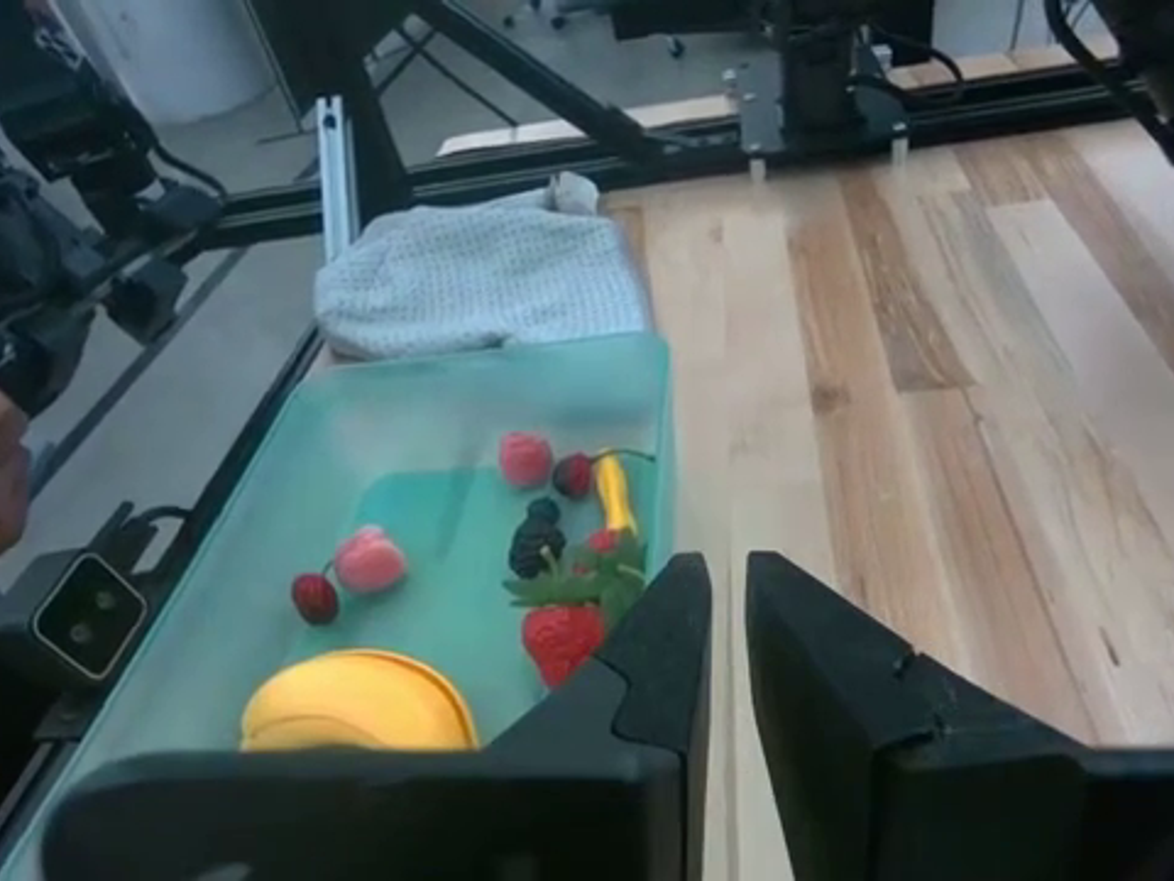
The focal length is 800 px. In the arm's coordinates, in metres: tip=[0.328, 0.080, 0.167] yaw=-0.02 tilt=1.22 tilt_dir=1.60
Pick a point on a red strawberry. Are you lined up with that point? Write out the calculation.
Red strawberry: at (563, 627)
Where the gripper would land if lowered vertically: below the picture
Offset right in the picture ≈ -0.056 m
Offset up in the picture ≈ 0.083 m
Picture right, in the arm's axes = (cos(yaw), sin(yaw)) = (cos(-0.02), sin(-0.02)) = (1.000, -0.020)
Picture up, in the arm's axes = (-sin(yaw), cos(yaw)) = (0.020, 1.000)
Move = offset right × picture right + offset up × picture up = -0.056 × (1.000, -0.020) + 0.083 × (0.020, 1.000) = (-0.054, 0.084) m
New position = tip + move = (0.328, 0.080) + (-0.054, 0.084) = (0.274, 0.164) m
Distance to move = √((-0.054)² + 0.084²) = 0.100 m
Lined up (within 0.02 m)? 0.100 ≥ 0.02, so no
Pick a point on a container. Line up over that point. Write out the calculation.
Container: at (385, 439)
Where the gripper would land if lowered vertically: below the picture
Offset right in the picture ≈ -0.176 m
Offset up in the picture ≈ 0.248 m
Picture right, in the arm's axes = (cos(yaw), sin(yaw)) = (cos(-0.02), sin(-0.02)) = (1.000, -0.020)
Picture up, in the arm's axes = (-sin(yaw), cos(yaw)) = (0.020, 1.000)
Move = offset right × picture right + offset up × picture up = -0.176 × (1.000, -0.020) + 0.248 × (0.020, 1.000) = (-0.171, 0.252) m
New position = tip + move = (0.328, 0.080) + (-0.171, 0.252) = (0.157, 0.332) m
Distance to move = √((-0.171)² + 0.252²) = 0.305 m
Lined up before the move (within 0.02 m)? 0.305 ≥ 0.02, so no
